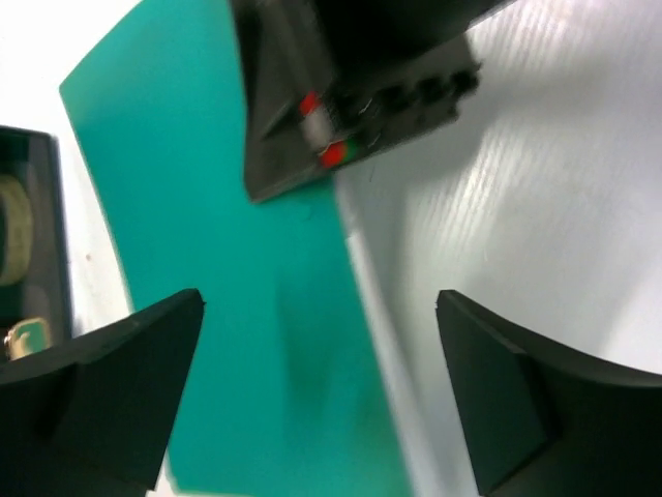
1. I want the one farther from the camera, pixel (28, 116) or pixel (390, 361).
Pixel (28, 116) is the farther one.
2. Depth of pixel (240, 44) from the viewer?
That's 14.1 centimetres.
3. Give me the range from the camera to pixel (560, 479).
Maybe 7.4 centimetres.
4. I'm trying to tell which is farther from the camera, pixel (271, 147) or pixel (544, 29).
The more distant is pixel (544, 29).
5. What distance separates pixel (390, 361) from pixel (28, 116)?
Estimated: 35.3 centimetres.
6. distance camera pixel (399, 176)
That's 22.7 centimetres.
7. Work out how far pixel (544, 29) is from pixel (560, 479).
Approximately 20.0 centimetres.
